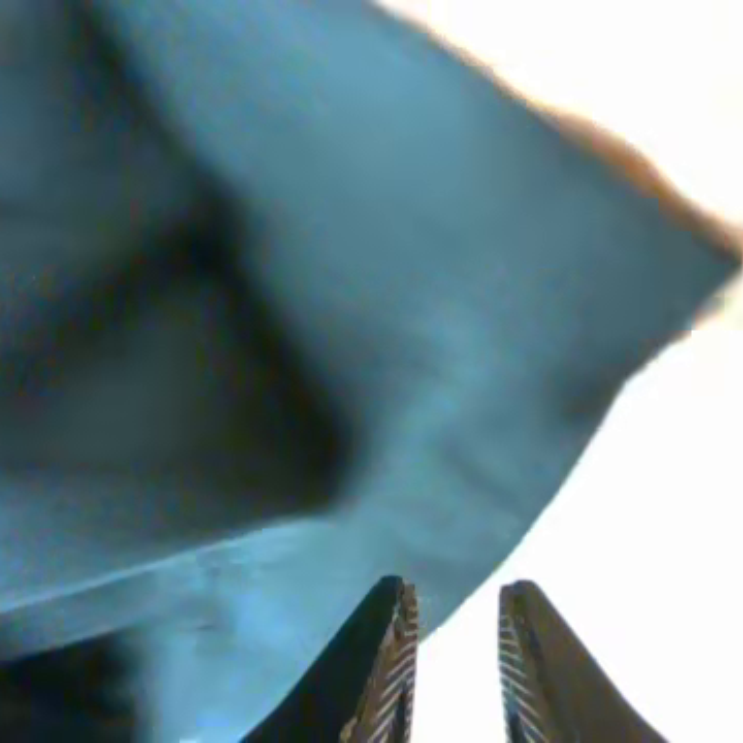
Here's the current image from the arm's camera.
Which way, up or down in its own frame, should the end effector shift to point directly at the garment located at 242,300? Move the gripper up.
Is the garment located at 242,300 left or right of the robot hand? I'd say left.
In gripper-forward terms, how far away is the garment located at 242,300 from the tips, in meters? 0.074m ahead.
